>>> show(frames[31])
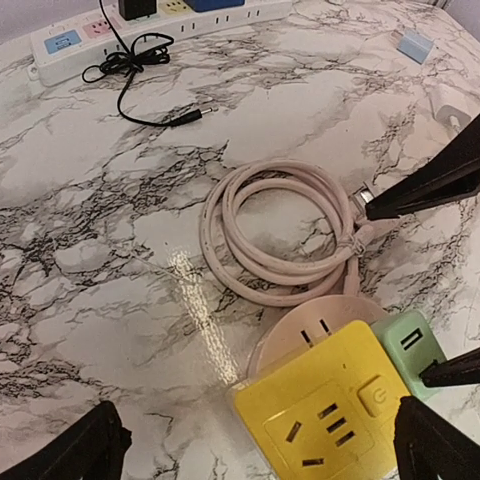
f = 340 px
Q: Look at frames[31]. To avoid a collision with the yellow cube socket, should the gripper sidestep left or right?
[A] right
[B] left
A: B
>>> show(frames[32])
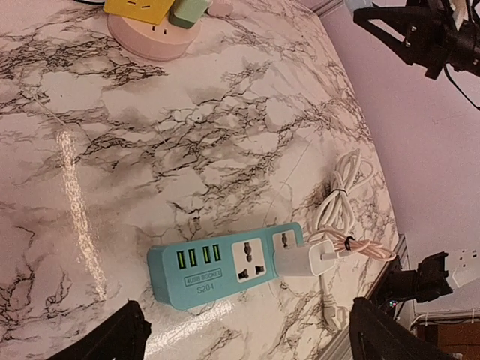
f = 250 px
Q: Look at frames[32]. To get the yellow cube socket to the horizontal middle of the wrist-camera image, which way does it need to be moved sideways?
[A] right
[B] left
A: A
